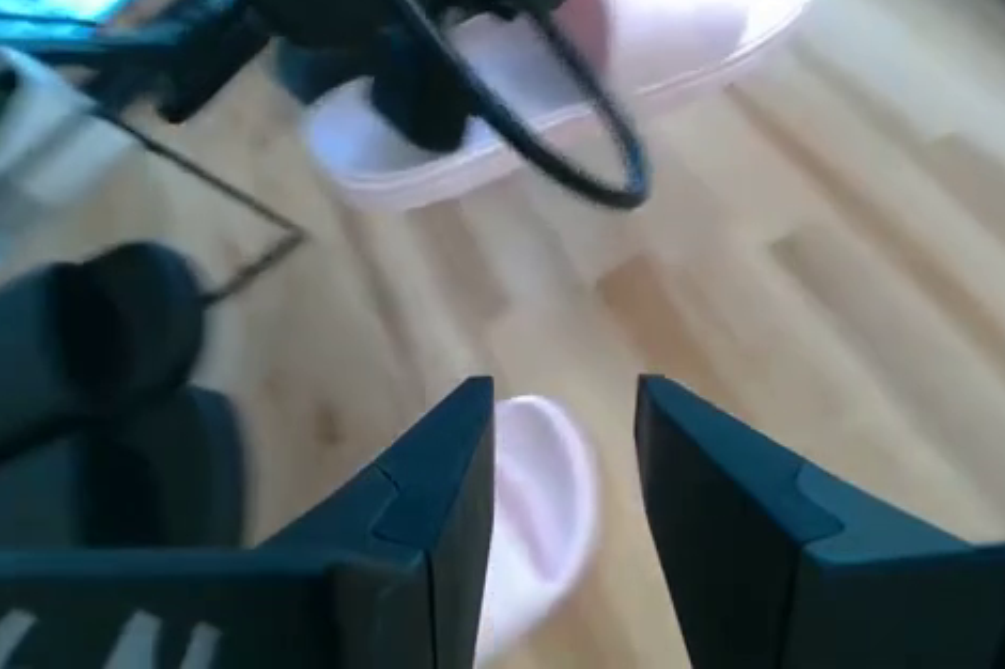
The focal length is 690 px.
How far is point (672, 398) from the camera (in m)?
0.096
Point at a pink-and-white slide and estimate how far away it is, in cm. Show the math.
Pixel: (544, 539)
Opposite edges: (534, 624), (551, 403)
Span in pixels = √((551 - 534)² + (624 - 403)²) = 222 px
Real span ≈ 11.7 cm
Depth = focal length · real span / span in pixels = 690 · 11.7 / 222 = 36.4 cm
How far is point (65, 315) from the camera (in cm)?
32.0
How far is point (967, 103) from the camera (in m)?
0.370
